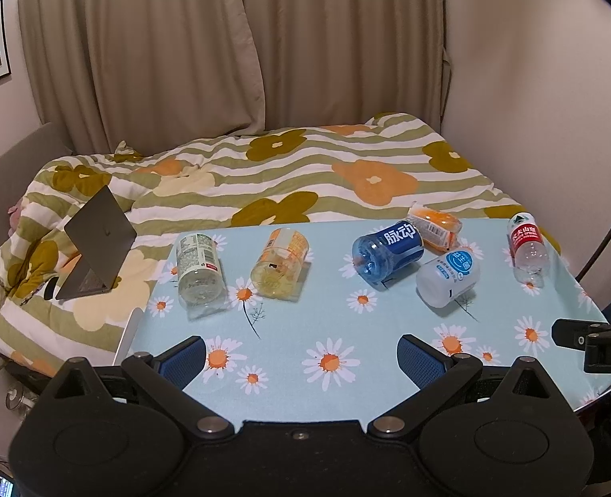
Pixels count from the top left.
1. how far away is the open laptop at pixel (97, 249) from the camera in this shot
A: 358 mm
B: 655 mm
B
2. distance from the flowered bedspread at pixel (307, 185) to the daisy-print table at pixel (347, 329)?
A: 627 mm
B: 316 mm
A
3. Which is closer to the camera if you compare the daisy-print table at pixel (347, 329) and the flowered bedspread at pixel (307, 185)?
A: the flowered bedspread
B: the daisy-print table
B
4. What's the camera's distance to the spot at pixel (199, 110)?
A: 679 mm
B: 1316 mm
B
